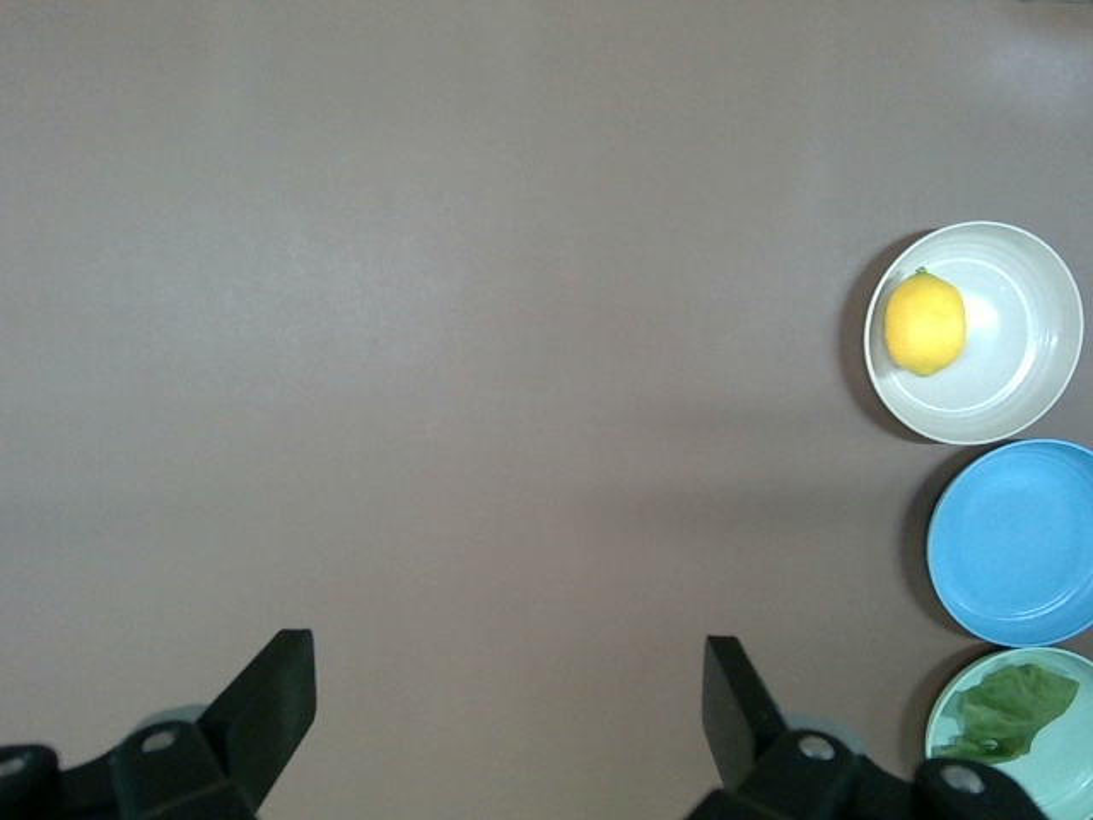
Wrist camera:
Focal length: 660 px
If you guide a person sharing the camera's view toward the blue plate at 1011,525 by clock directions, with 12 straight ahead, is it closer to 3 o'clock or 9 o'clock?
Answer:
3 o'clock
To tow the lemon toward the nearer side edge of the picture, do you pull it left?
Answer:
No
